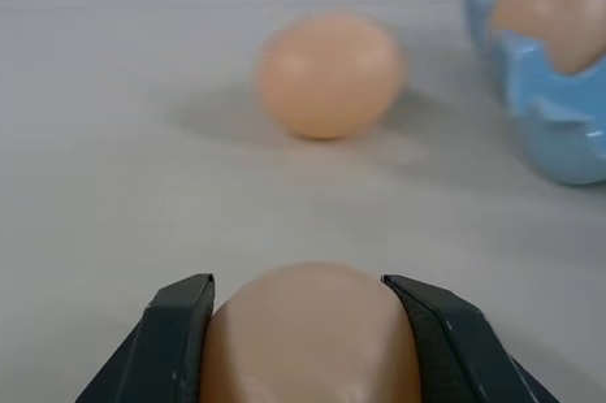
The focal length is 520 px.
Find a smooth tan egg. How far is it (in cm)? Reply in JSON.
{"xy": [330, 73], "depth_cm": 16.0}
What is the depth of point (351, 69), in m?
0.16
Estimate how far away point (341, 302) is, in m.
0.08
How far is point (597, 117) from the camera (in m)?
0.17
